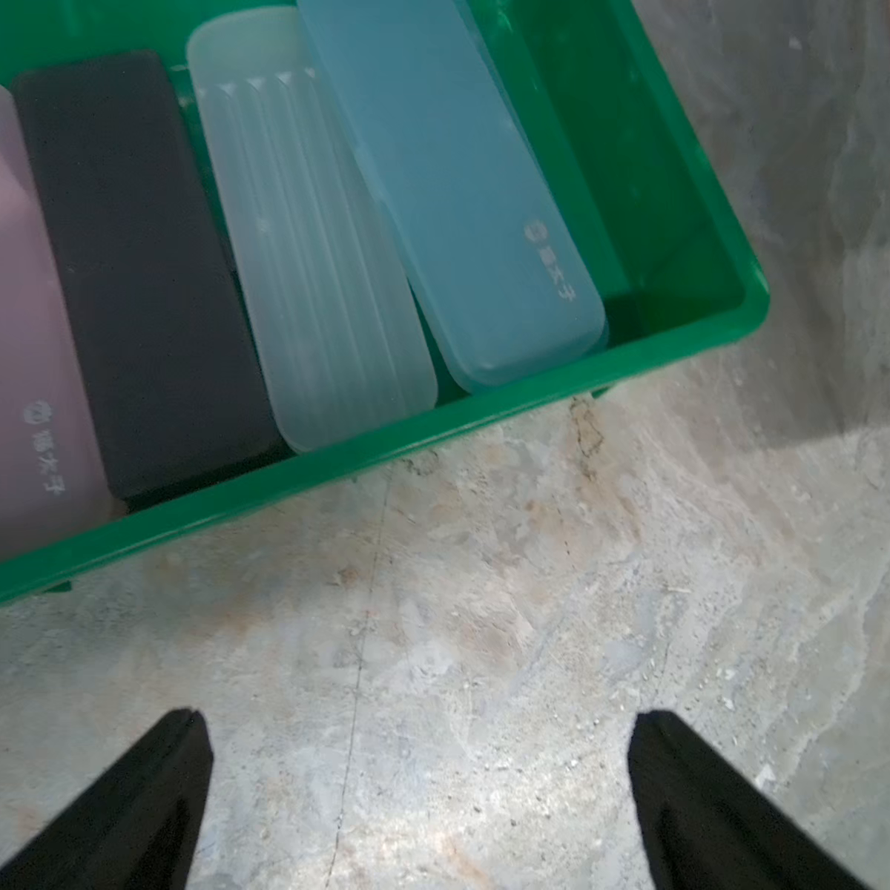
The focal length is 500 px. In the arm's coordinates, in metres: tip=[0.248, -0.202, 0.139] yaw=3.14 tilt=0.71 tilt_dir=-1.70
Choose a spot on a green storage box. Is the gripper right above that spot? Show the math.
Green storage box: at (254, 500)
Where the gripper would land: (389, 639)
Error right in the image: about -0.049 m
Error up in the image: about 0.050 m
Image right, in the arm's axes = (cos(yaw), sin(yaw)) = (cos(3.14), sin(3.14)) = (-1.000, 0.002)
Image up, in the arm's axes = (-sin(yaw), cos(yaw)) = (-0.002, -1.000)
Move = error right * image right + error up * image up = -0.049 * (-1.000, 0.002) + 0.050 * (-0.002, -1.000) = (0.049, -0.050) m
New position = tip + move = (0.248, -0.202) + (0.049, -0.050) = (0.297, -0.252) m
Length of the move = sqrt(0.049^2 + (-0.050)^2) = 0.070 m
Lined up (within 0.02 m)? 0.070 >= 0.02, so no
